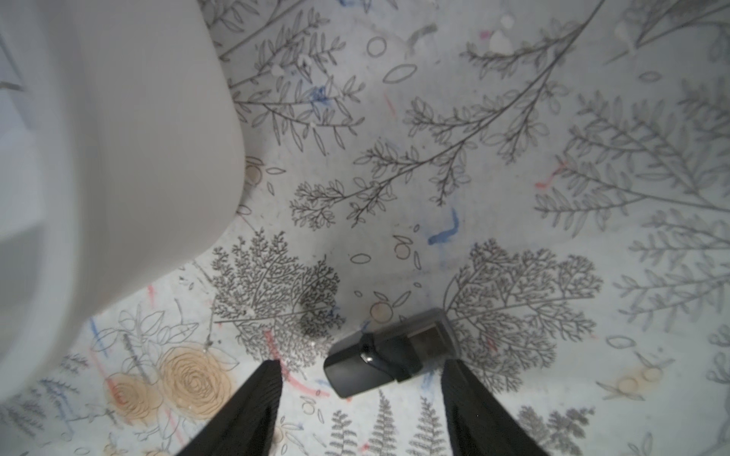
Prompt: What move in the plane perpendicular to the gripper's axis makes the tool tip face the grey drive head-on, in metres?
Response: Right: 0.010 m; up: 0.005 m

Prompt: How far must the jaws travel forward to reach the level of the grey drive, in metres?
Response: 0.006 m

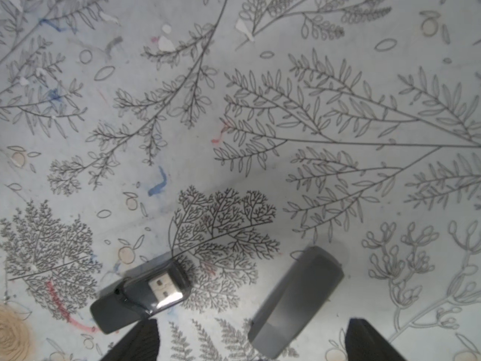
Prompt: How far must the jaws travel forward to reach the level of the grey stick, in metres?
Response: 0.019 m

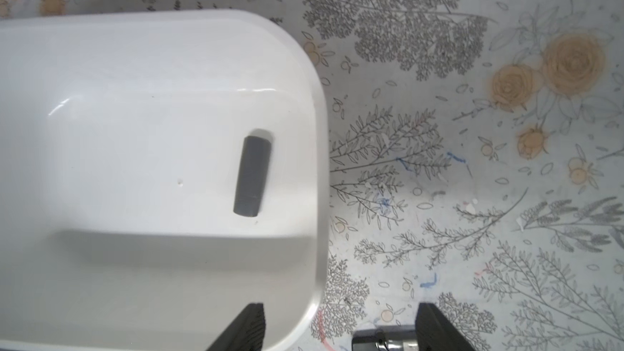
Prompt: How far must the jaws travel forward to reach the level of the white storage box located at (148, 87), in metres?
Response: 0.129 m

